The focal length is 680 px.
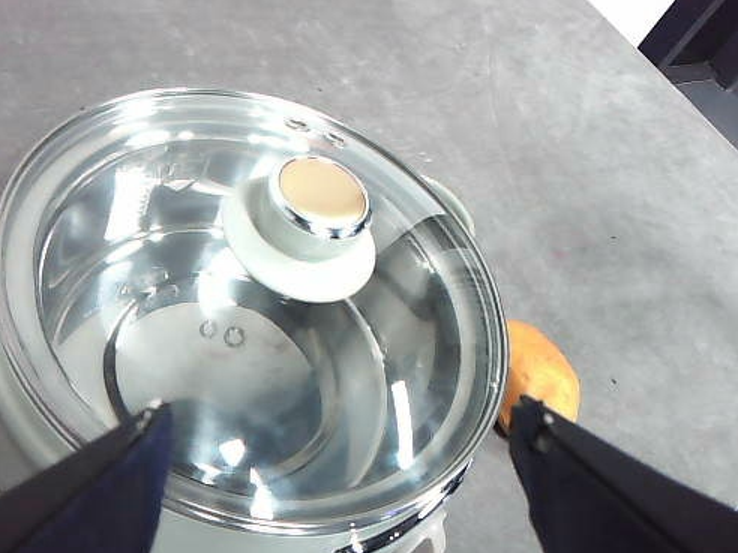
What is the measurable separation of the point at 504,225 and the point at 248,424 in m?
0.350

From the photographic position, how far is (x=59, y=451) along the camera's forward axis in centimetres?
24.0

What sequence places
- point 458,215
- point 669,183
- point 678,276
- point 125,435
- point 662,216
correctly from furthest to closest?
point 669,183, point 662,216, point 678,276, point 458,215, point 125,435

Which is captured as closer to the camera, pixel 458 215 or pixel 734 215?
pixel 458 215

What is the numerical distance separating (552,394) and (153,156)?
293 millimetres

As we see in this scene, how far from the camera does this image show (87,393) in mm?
345

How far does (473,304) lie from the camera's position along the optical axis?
375 mm

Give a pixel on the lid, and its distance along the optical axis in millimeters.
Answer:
(249,306), 429 millimeters

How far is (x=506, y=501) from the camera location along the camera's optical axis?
459mm

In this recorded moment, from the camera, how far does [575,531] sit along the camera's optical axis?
10.6 cm

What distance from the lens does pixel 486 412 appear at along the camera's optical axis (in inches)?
12.63

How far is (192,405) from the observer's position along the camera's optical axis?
1.249 feet

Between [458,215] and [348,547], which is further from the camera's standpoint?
[458,215]

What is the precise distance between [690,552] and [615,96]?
36.33 inches

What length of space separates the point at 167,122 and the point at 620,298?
0.460 meters

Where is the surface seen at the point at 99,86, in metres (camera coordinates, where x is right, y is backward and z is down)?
(-0.214, -0.538, -0.152)

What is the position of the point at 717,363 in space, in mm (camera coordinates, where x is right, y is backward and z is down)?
(323, -648, 81)

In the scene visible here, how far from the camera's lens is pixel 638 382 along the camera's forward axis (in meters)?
0.586
